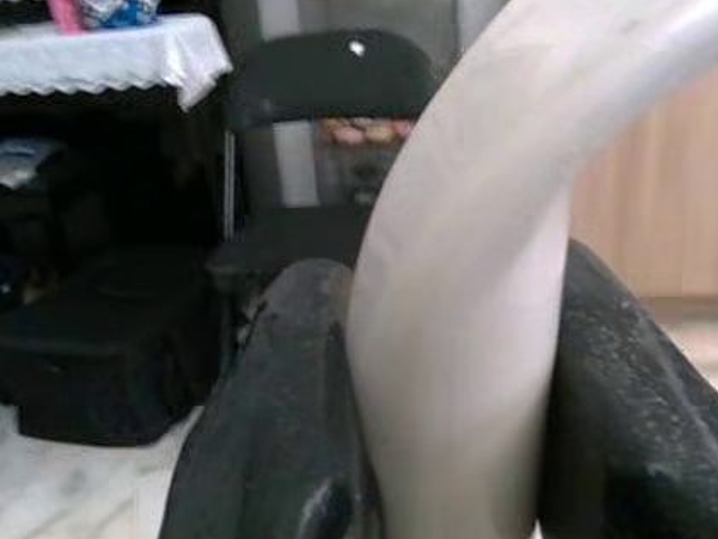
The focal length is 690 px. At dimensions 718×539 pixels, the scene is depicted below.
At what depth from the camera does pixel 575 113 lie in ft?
0.312

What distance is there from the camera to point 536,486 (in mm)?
72

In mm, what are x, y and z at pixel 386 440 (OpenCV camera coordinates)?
(3, 17, 70)

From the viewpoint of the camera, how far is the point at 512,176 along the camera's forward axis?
0.088m

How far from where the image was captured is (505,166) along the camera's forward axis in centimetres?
8.9

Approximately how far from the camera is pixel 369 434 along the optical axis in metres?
0.071

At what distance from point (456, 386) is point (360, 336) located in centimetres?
1.1

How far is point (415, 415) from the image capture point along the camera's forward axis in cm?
6.7

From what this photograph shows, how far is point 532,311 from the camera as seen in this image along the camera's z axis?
0.067 meters

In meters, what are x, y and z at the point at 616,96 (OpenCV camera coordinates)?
(0.036, -0.024, 0.096)

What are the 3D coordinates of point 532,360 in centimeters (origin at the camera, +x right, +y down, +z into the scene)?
(1.7, 0.9, 6.6)

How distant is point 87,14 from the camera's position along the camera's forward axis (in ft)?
4.764

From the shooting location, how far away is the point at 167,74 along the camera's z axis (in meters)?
1.411
